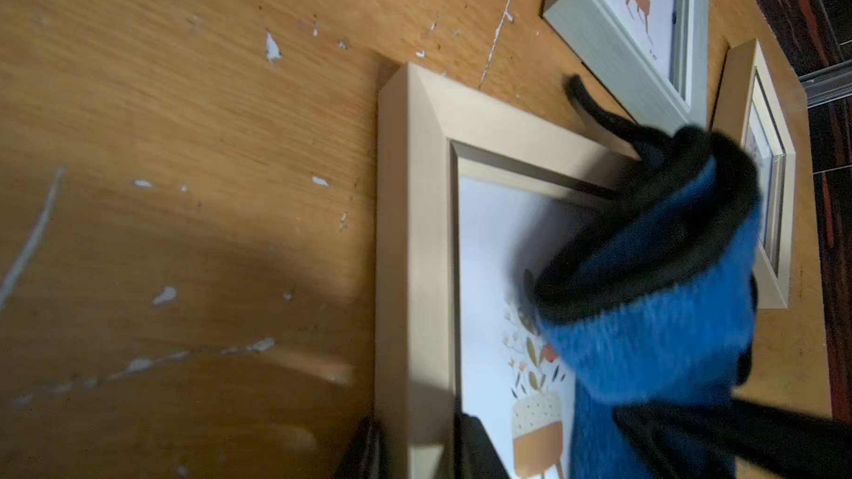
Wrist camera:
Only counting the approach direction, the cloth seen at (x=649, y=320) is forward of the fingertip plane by 0.7 in.
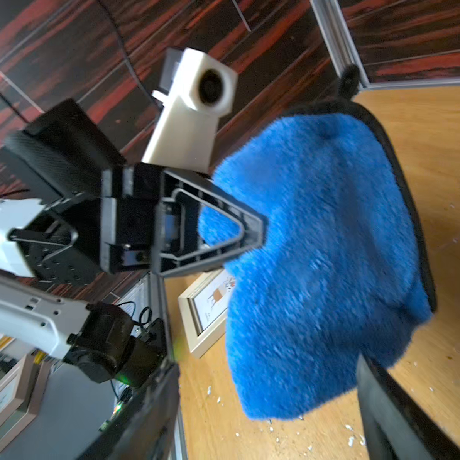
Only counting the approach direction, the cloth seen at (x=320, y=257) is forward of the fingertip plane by 1.7 in.
